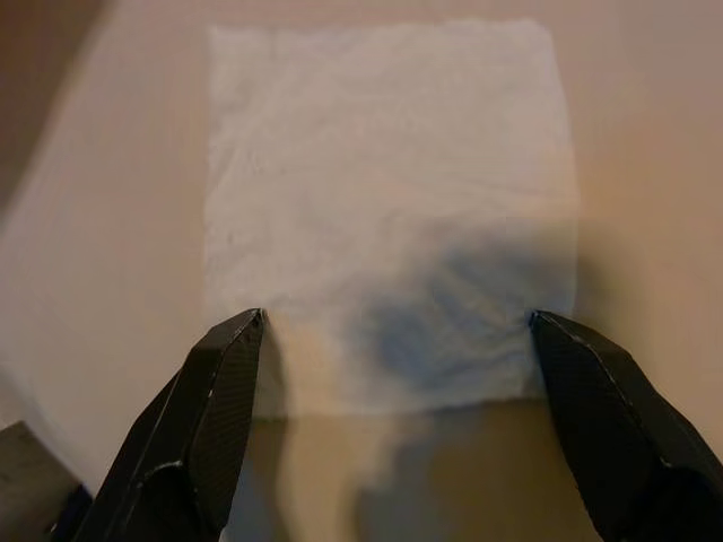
depth at the white cloth = 10.9 cm.
the white cloth breadth = 8.7 cm.
